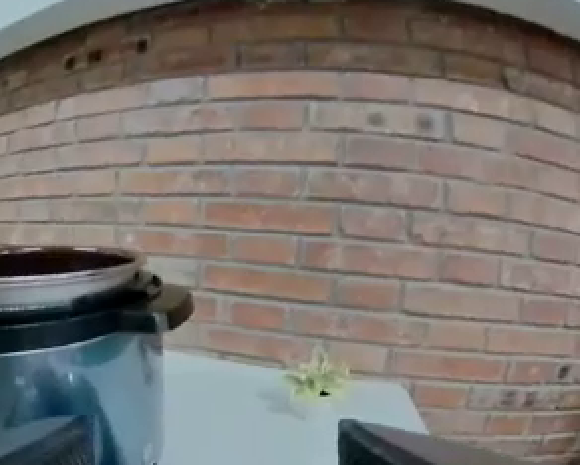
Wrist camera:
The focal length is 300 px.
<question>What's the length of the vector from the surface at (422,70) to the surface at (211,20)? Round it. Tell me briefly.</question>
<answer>roughly 39 centimeters</answer>
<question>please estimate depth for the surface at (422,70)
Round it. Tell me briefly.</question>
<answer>Around 51 centimeters.</answer>
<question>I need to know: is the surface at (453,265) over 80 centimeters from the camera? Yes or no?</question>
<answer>no</answer>
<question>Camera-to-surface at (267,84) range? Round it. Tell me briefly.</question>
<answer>52 centimeters or so.</answer>
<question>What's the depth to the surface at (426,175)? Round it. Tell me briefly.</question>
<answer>51 centimeters.</answer>
